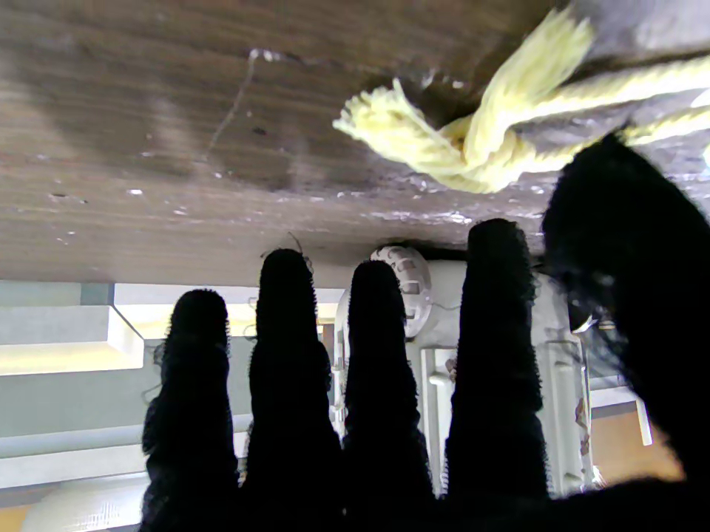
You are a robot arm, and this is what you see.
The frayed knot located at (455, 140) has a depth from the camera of 0.098 m.
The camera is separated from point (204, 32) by 0.070 m.
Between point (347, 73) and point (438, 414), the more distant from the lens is point (438, 414).
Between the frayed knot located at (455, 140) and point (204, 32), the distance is 0.059 m.
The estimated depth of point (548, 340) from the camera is 0.312 m.
